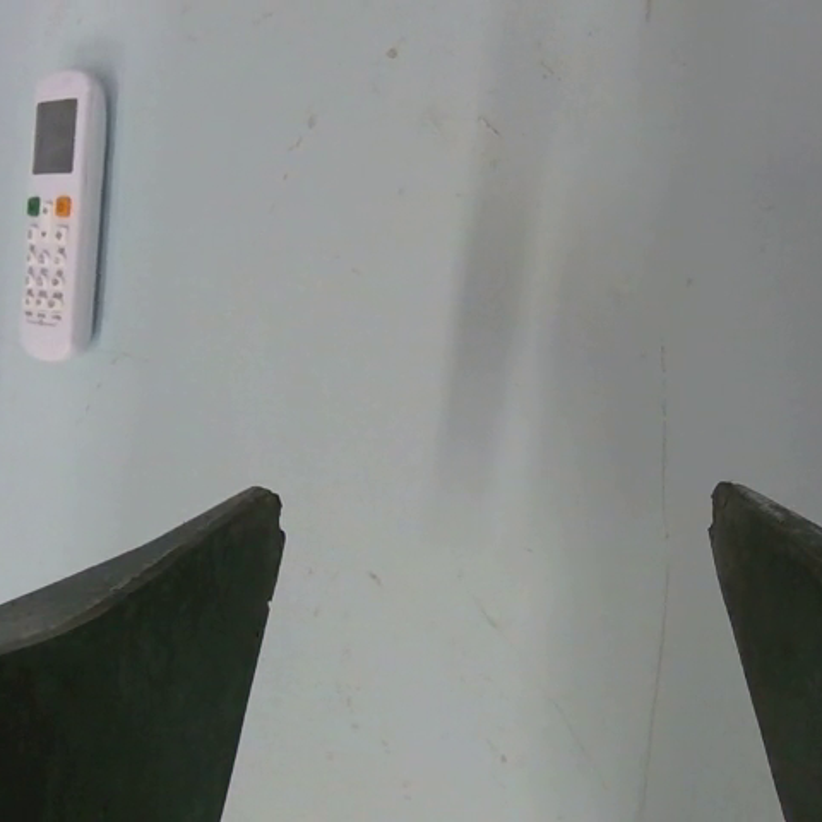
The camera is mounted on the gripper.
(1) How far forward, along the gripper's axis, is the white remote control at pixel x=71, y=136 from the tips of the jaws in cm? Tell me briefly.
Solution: 25.1 cm forward.
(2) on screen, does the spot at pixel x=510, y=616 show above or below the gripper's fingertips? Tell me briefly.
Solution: In the image, the spot at pixel x=510, y=616 is below the gripper's fingertips.
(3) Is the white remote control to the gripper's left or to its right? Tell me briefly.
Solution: The white remote control? left.
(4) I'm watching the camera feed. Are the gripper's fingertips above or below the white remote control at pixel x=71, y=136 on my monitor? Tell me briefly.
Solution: In the photo, the gripper's fingertips are below the white remote control at pixel x=71, y=136.
